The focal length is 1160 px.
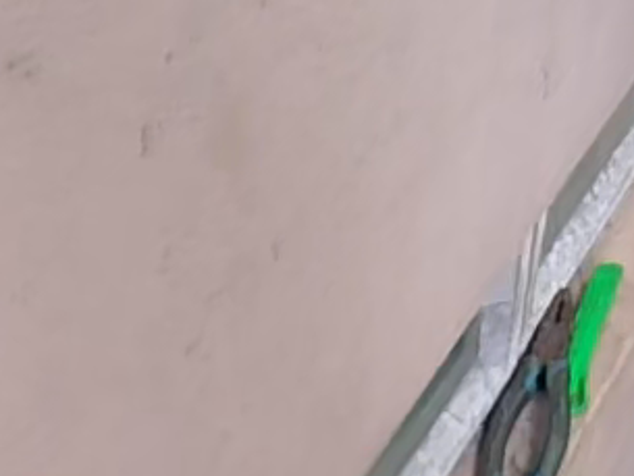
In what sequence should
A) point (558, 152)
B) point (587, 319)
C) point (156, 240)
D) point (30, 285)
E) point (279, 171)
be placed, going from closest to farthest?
point (30, 285) → point (156, 240) → point (279, 171) → point (558, 152) → point (587, 319)

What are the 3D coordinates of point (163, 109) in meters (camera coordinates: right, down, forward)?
(-0.026, -0.022, 0.201)

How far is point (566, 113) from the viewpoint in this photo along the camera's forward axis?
444 millimetres

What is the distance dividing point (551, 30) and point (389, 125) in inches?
4.59

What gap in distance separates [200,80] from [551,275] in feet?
2.443

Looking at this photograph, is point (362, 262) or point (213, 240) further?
point (362, 262)

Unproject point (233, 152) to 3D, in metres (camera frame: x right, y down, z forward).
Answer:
(-0.016, -0.017, 0.227)

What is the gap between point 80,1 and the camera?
172mm

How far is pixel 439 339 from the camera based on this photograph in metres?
0.405

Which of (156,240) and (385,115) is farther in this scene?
(385,115)

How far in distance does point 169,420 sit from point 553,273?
2.327ft

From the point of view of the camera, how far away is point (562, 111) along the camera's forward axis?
17.09 inches

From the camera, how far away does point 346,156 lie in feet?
0.904

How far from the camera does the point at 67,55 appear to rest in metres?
0.174

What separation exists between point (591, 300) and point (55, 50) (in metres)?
0.787

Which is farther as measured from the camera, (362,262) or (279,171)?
(362,262)

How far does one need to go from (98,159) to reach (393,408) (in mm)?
221

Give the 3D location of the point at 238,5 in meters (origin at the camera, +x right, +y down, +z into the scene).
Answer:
(-0.014, -0.042, 0.209)

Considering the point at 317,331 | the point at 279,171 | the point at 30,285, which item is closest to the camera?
the point at 30,285

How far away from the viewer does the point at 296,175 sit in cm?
25.7

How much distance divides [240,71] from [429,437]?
62.6 centimetres

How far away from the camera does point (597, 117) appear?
488 mm

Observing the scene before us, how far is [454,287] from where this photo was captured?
401 millimetres
